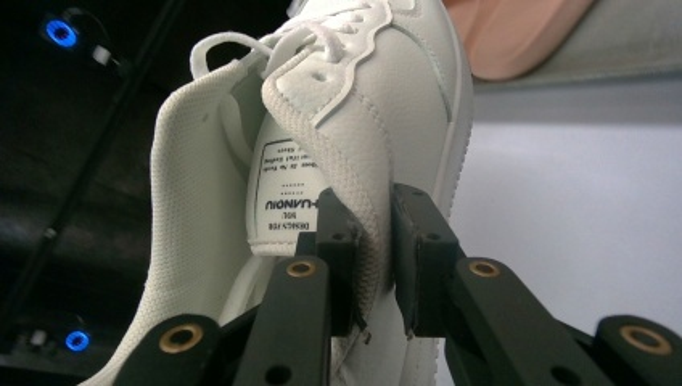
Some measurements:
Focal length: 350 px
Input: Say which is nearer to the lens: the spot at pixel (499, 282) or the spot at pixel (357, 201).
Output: the spot at pixel (499, 282)
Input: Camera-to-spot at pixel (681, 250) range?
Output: 198 millimetres
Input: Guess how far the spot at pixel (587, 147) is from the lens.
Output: 263 millimetres
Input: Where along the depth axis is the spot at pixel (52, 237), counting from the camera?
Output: 1046 millimetres
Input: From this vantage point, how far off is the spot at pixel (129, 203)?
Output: 1157 millimetres
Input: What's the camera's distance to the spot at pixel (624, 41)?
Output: 271 millimetres
